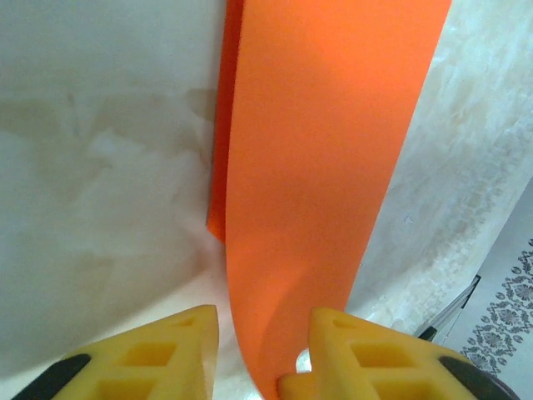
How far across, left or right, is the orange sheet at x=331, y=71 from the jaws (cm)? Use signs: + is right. +2.0
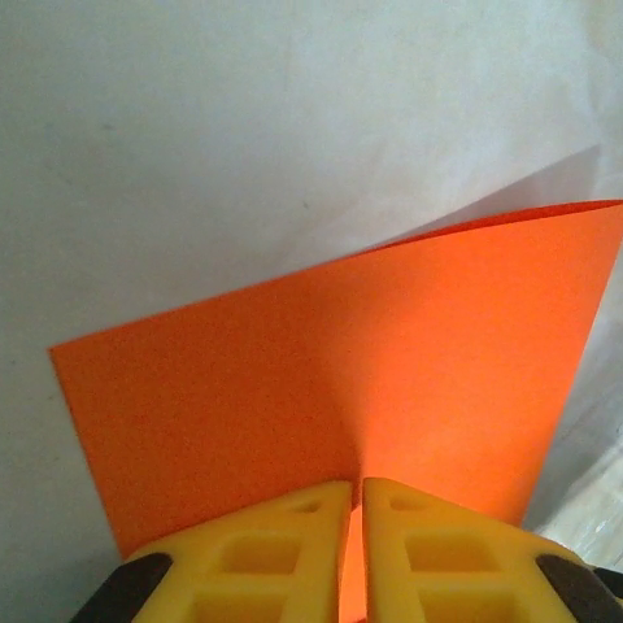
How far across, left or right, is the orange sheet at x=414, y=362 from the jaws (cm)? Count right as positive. +1.1
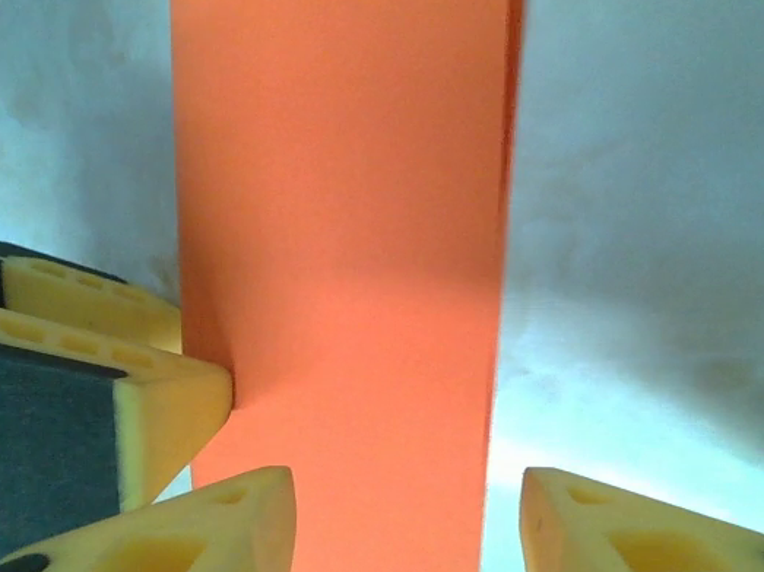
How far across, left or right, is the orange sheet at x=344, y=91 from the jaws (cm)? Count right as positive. -1.4
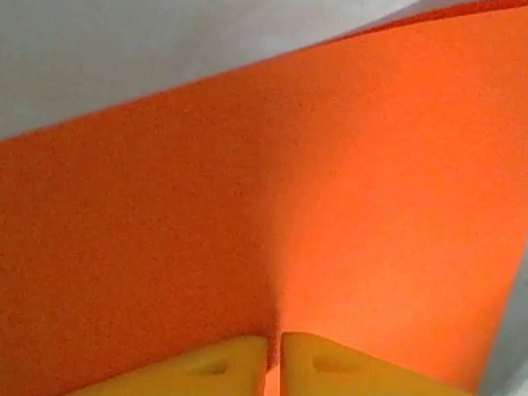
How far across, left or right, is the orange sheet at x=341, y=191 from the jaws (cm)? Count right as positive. +1.0
